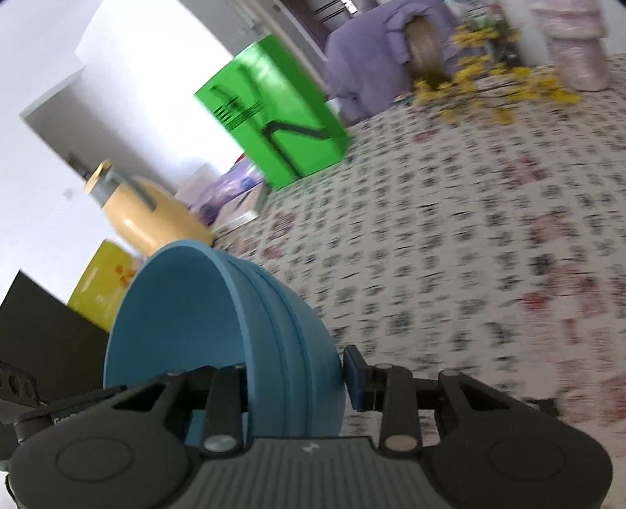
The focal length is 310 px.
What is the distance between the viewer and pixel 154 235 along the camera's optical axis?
577mm

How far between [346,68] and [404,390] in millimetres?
1146

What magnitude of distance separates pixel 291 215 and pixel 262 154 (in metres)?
0.152

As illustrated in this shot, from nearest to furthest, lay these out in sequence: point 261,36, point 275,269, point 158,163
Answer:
point 275,269 < point 261,36 < point 158,163

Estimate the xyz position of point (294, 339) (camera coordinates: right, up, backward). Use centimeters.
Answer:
(-0.7, -3.1, -10.9)

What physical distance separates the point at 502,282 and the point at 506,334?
50 millimetres

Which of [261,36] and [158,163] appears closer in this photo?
[261,36]

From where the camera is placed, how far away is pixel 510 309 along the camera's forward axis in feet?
0.707

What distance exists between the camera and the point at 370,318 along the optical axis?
29.8 centimetres

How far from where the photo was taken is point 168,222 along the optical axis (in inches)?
22.99

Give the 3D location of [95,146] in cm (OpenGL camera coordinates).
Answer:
(-284.7, 148.8, -315.0)

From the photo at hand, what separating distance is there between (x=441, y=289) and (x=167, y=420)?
26.0cm

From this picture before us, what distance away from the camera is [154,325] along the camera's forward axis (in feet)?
0.582

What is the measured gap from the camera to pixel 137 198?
536 millimetres

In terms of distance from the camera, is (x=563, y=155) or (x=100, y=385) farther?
(x=100, y=385)

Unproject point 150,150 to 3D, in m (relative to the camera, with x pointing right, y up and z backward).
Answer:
(-1.917, 1.271, -3.166)

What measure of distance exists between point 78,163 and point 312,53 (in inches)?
147.54

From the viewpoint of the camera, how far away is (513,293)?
0.221 m

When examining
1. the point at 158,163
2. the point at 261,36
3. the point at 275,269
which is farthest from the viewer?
the point at 158,163

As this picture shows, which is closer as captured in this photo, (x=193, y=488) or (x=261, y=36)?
(x=193, y=488)

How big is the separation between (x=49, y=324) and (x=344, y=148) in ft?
2.148

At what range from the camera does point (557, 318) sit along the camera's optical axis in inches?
7.18

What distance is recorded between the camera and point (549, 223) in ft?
0.764
